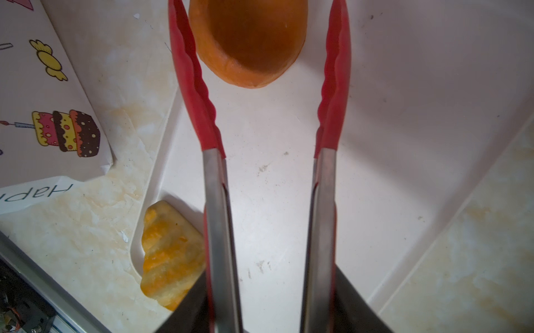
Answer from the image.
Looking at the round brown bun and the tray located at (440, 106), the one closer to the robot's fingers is the round brown bun.
